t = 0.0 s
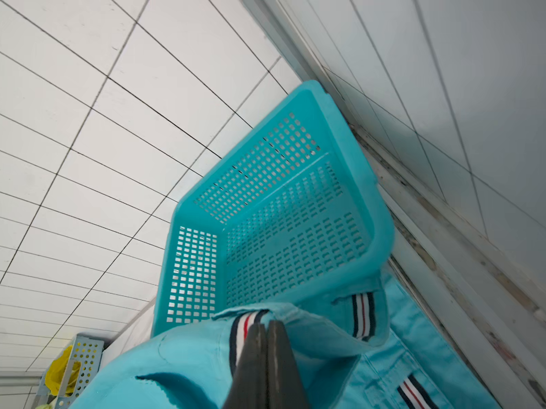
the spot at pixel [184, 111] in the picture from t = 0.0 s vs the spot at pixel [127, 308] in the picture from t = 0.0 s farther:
spot at pixel [127, 308] in the picture from t = 0.0 s
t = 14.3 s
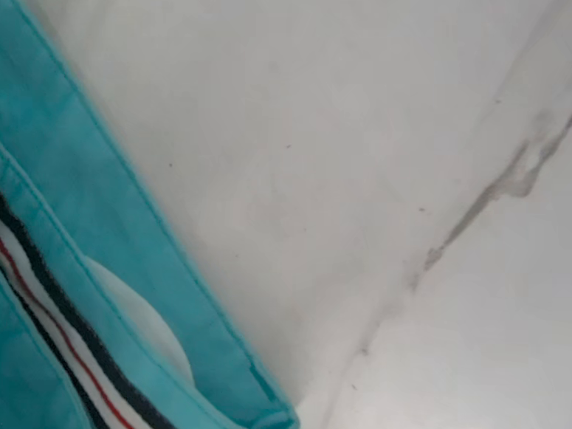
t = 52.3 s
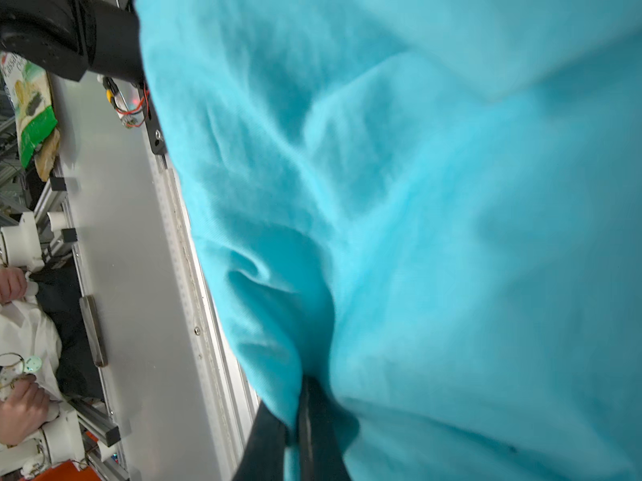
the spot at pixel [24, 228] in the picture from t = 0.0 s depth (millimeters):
423
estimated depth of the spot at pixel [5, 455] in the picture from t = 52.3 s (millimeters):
584
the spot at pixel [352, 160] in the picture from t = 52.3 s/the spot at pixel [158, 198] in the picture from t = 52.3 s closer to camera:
spot at pixel [352, 160] in the picture from t = 52.3 s
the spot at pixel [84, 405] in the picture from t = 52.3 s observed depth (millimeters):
635
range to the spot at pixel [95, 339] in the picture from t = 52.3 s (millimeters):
526
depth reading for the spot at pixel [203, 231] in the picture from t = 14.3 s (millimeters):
142
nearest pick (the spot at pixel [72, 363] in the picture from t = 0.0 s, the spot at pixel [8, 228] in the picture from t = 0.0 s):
spot at pixel [8, 228] in the picture from t = 0.0 s
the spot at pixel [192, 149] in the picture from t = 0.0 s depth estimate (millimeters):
397
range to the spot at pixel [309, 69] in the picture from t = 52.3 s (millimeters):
54
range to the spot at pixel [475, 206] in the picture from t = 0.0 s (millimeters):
202
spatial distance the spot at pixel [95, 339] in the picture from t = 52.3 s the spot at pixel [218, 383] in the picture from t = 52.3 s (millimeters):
427
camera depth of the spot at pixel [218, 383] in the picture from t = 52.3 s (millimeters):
300
